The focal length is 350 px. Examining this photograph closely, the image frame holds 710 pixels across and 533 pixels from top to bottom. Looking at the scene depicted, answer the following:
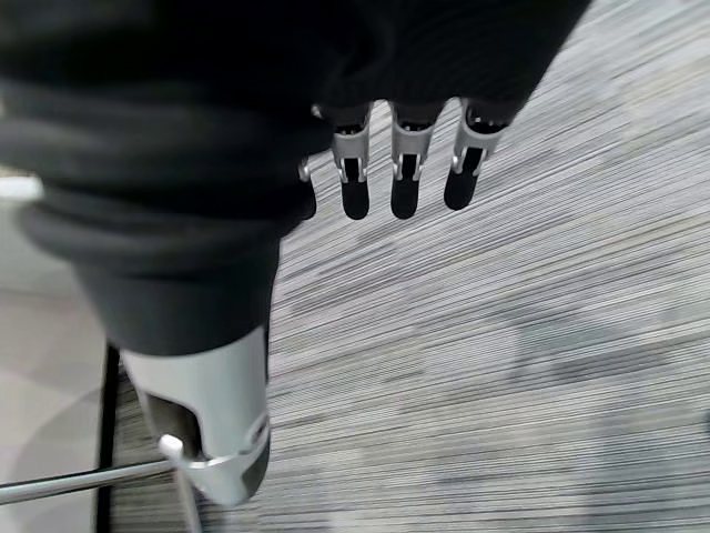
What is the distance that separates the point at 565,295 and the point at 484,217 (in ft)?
0.588

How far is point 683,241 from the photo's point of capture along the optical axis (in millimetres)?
453

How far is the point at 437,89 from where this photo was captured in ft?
0.215

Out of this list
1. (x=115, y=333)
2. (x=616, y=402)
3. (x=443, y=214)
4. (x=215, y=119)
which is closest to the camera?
(x=215, y=119)

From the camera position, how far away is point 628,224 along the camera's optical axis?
19.26 inches

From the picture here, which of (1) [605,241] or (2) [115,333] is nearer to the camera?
(2) [115,333]

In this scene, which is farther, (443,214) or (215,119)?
(443,214)

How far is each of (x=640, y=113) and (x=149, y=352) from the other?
701 millimetres

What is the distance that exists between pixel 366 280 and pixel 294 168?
64.0 centimetres

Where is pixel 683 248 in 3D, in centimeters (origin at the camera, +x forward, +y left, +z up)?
(45.2, -45.2, 4.6)

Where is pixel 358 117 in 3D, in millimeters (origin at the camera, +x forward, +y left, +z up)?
(101, -6, 48)

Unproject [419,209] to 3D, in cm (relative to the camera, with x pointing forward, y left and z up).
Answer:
(66.8, -15.5, 14.2)

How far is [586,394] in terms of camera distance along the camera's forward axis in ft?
1.565

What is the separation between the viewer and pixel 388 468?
59.6 centimetres

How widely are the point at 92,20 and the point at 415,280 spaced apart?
62.6 cm

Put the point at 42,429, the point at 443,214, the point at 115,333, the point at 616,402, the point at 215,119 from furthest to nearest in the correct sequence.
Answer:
the point at 42,429, the point at 443,214, the point at 616,402, the point at 115,333, the point at 215,119

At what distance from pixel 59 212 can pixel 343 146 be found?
0.386 ft

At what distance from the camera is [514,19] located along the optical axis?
51 millimetres

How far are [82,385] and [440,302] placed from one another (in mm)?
1077

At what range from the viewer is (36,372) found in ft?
3.129

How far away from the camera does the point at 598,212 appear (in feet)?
1.678

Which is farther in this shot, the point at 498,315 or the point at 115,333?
the point at 498,315

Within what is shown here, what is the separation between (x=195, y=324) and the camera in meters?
0.065
